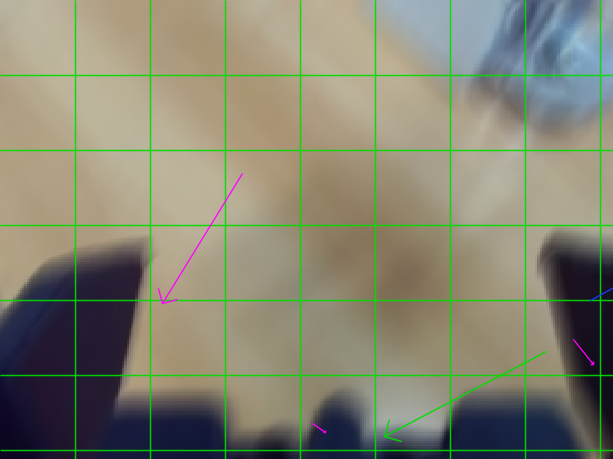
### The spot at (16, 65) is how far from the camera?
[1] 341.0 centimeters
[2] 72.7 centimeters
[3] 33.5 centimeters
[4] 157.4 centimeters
[3]

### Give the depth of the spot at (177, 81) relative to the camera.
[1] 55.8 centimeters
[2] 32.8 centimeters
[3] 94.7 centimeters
[2]

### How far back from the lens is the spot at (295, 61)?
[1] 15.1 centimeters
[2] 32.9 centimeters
[2]

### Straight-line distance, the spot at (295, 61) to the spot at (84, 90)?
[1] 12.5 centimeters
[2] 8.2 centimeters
[1]

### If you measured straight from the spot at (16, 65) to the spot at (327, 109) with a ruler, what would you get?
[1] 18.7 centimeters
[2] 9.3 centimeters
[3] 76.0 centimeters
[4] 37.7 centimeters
[1]

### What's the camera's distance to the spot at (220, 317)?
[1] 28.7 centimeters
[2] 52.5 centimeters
[1]

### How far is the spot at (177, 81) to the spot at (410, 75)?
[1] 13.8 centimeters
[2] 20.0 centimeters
[1]

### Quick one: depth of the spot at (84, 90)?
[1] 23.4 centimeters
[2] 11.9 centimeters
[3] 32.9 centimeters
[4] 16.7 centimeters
[3]

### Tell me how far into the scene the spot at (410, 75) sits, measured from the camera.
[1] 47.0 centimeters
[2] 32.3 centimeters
[2]

